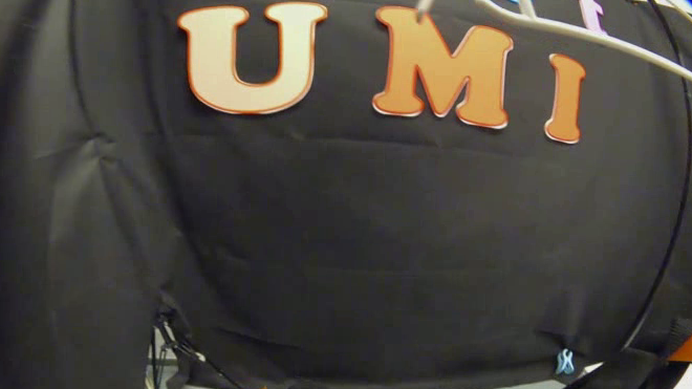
Which is further into the scene, the spot at pixel (3,216) or the black wall cloth @ (347,224)?
Answer:
the black wall cloth @ (347,224)
Compute the depth of the spot at pixel (337,28) in camera coordinates. Use centimetres. Say it as you would aloud.
Answer:
sixty-three centimetres
Which is nearer to the camera, would you say: the spot at pixel (537,242) or the spot at pixel (357,88)?
Answer:
the spot at pixel (357,88)
Is the spot at pixel (534,71) located more distant from the camera compared to the spot at pixel (469,375)? Yes or no?
Answer:
no
Guess how far the spot at pixel (339,67) is from the lens. Use centimetres. Say it as you would aloud.
Answer:
sixty-six centimetres
